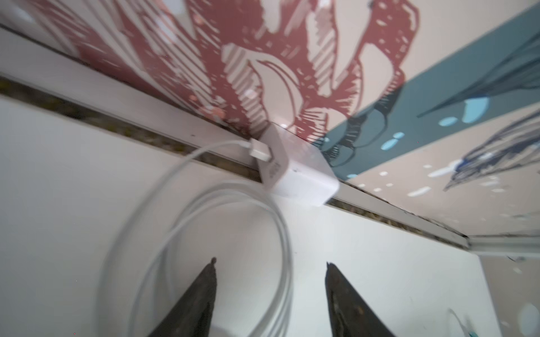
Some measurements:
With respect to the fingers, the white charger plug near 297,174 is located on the right.
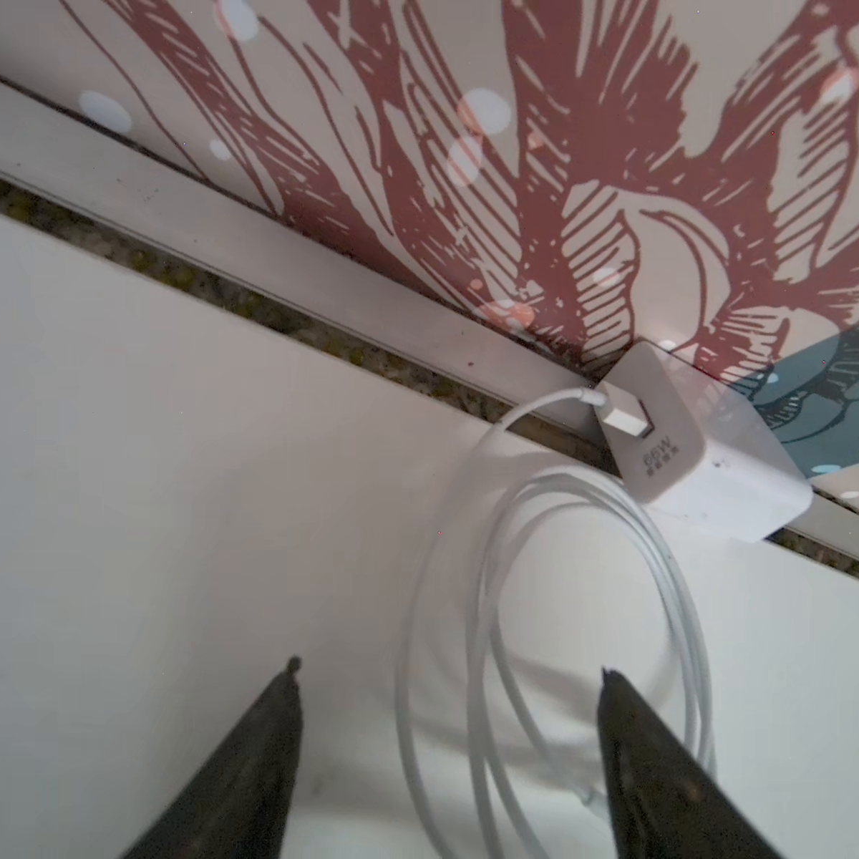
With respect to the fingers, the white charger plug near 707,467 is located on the right.
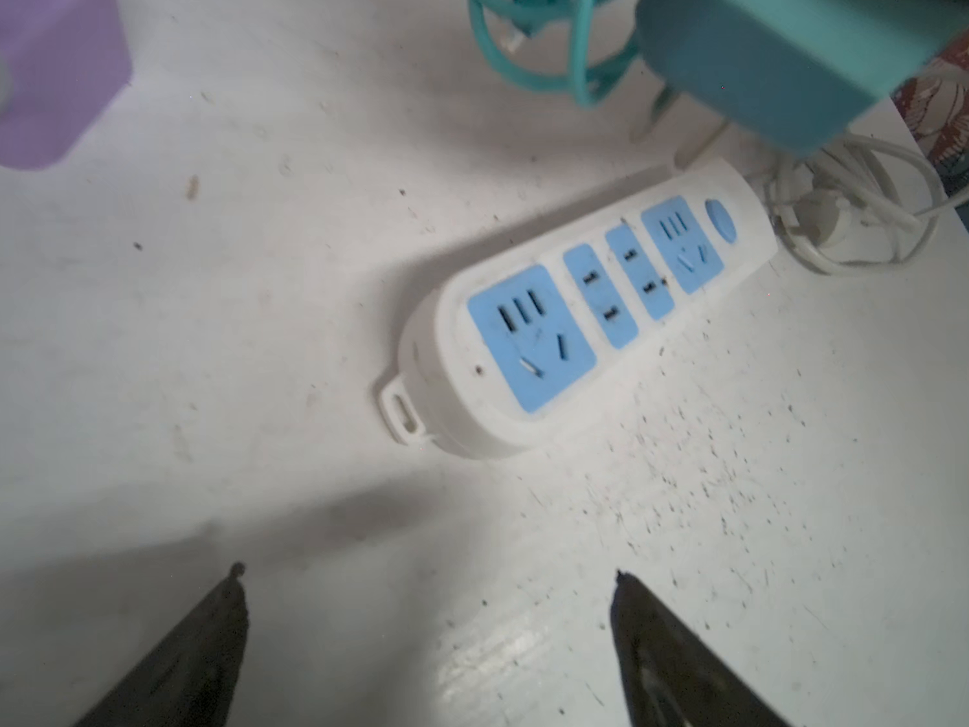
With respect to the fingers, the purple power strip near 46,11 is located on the left.
